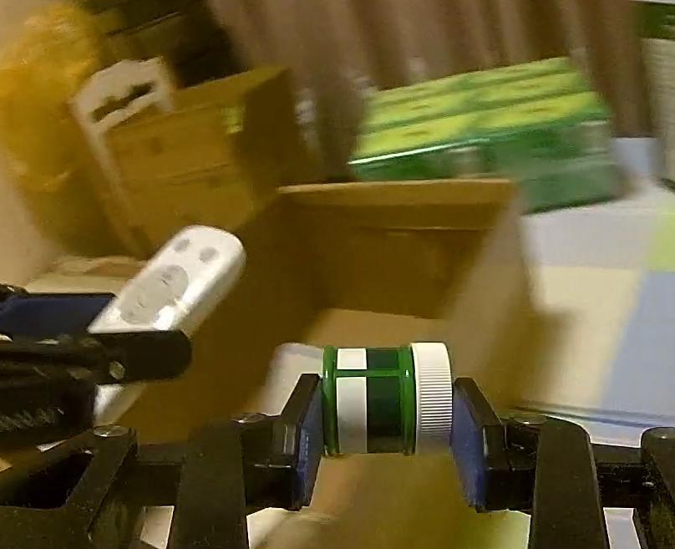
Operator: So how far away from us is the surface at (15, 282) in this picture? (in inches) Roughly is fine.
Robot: Its depth is about 63 in.
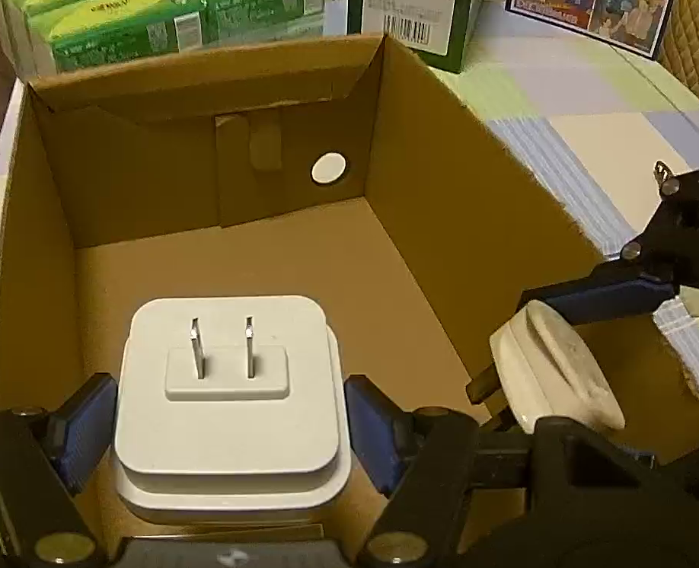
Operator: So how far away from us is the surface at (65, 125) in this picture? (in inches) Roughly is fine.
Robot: Its depth is about 11 in.
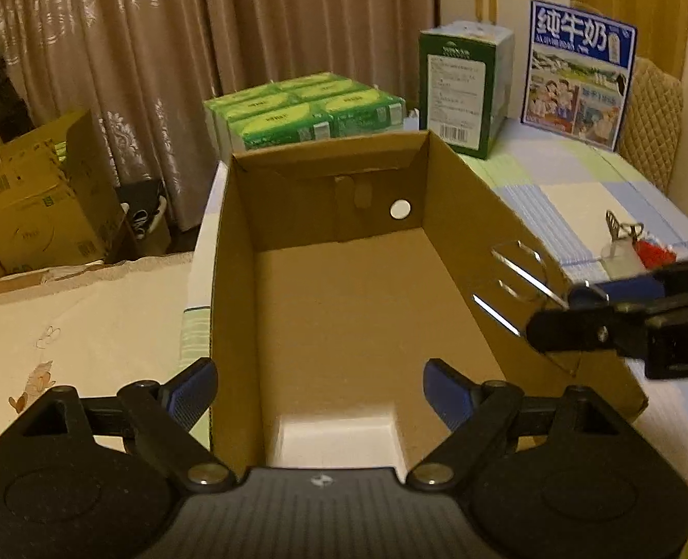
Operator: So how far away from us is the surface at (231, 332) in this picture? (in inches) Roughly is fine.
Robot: Its depth is about 10 in.
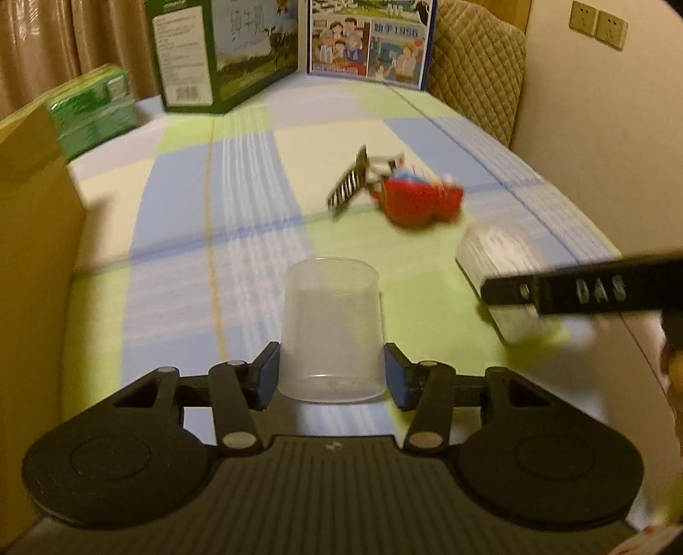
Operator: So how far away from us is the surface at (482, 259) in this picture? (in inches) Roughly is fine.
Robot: Its depth is about 8 in.
